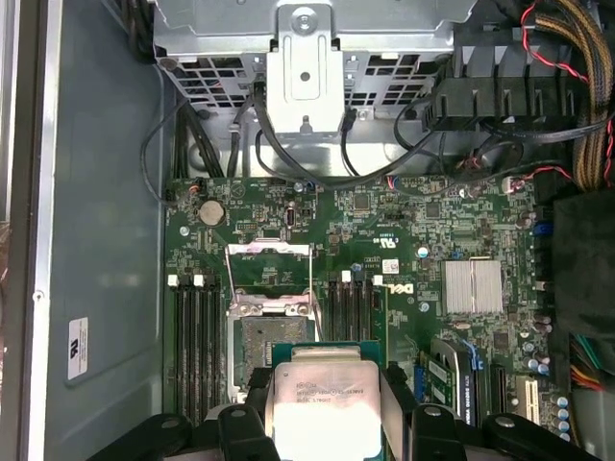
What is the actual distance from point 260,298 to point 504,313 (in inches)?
7.69

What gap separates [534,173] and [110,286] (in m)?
0.33

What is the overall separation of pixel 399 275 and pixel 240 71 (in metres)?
0.20

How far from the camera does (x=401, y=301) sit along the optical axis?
0.31 metres

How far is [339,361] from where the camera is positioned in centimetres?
15.3

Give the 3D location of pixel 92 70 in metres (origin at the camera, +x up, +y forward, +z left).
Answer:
(0.090, 0.207, 0.117)

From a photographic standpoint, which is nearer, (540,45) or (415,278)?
(540,45)

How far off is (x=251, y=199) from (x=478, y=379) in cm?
22.9

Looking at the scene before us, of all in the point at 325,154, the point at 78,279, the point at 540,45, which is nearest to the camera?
the point at 78,279

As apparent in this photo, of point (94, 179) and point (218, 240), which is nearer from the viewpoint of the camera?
point (94, 179)

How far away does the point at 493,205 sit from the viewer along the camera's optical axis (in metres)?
0.31

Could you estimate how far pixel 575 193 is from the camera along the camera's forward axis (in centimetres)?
27.2

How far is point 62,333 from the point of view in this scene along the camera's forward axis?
189 mm

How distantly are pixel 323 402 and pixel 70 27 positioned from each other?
209 mm

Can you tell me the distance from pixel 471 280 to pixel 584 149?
0.390 ft

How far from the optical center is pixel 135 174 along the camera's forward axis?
269 mm

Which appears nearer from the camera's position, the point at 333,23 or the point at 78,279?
the point at 78,279

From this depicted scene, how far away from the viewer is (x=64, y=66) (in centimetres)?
17.7

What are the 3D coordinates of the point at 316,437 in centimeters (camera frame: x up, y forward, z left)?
(-7.6, 14.1, -0.4)

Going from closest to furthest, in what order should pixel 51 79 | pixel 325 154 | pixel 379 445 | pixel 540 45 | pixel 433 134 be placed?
pixel 379 445 → pixel 51 79 → pixel 540 45 → pixel 433 134 → pixel 325 154

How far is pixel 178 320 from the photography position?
30.6 cm

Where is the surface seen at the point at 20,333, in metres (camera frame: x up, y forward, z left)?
(-0.043, 0.162, 0.122)

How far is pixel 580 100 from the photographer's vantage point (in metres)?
0.24
